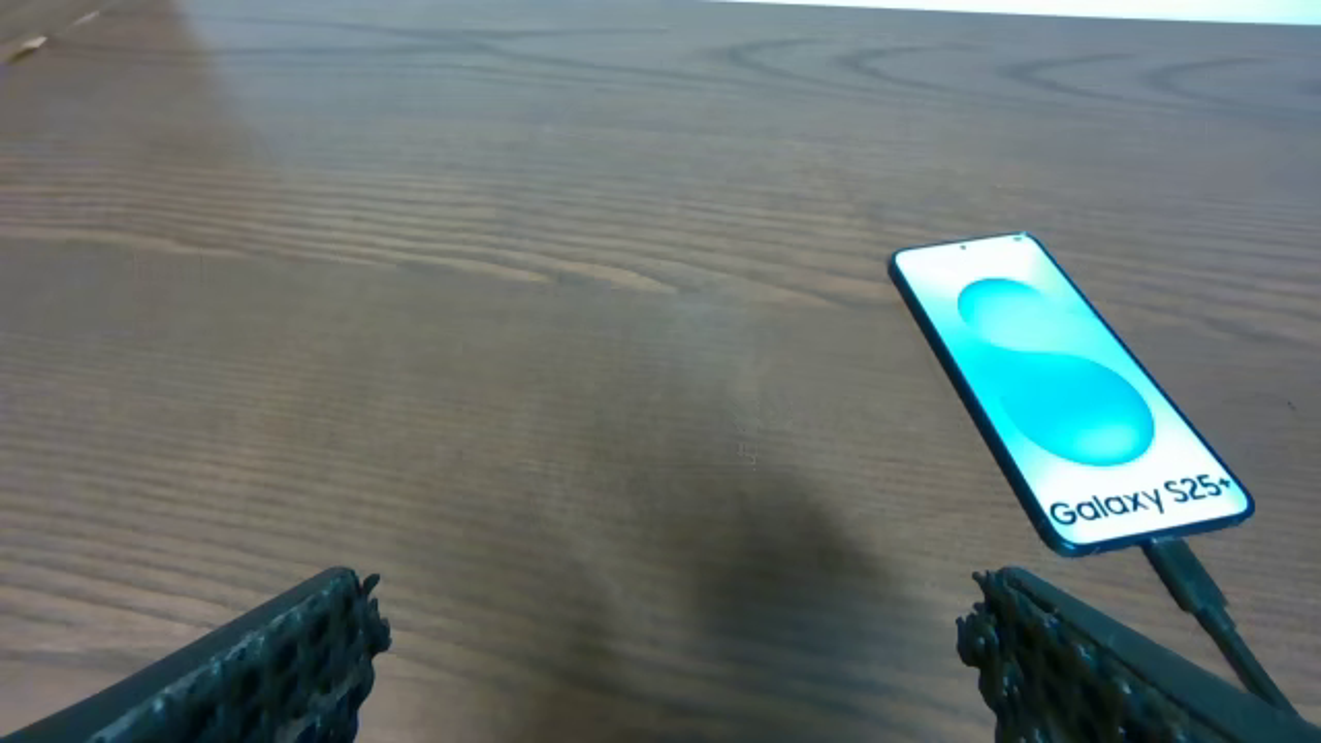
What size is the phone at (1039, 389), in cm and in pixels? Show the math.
Actual span: about 15.7 cm
Edges: (920, 246), (1163, 536)
Span in pixels = sqrt((1163 - 920)^2 + (536 - 246)^2) = 378 px
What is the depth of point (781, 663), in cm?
20.5
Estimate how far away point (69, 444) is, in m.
0.26
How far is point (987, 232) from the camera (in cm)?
34.1
